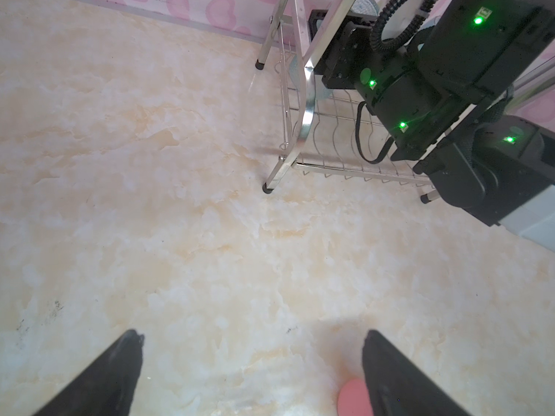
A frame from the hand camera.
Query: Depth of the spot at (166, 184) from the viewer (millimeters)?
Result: I'd estimate 321 millimeters.
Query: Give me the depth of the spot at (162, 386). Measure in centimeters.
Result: Somewhere near 25.6 centimeters.
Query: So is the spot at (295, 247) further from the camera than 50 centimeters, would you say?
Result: nope
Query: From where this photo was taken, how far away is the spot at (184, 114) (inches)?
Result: 14.2 inches or so.
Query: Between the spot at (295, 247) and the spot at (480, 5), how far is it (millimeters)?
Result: About 281 millimeters.
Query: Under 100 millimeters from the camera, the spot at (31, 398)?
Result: nope
